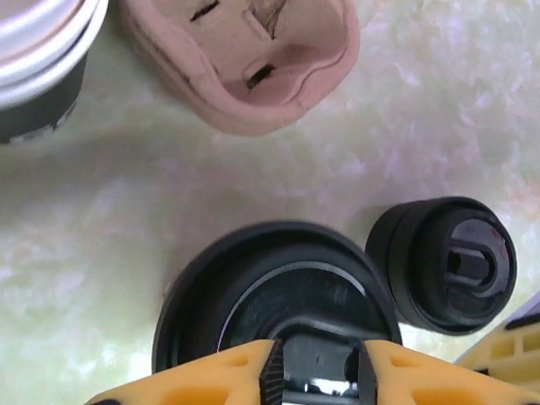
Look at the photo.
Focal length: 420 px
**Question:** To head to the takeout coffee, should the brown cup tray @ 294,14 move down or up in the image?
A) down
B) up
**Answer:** A) down

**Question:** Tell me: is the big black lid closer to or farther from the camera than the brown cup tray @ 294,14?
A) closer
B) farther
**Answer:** A) closer

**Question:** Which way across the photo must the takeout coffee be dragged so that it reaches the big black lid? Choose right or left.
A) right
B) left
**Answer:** B) left

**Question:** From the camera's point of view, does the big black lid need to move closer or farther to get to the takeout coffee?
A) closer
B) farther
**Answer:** B) farther

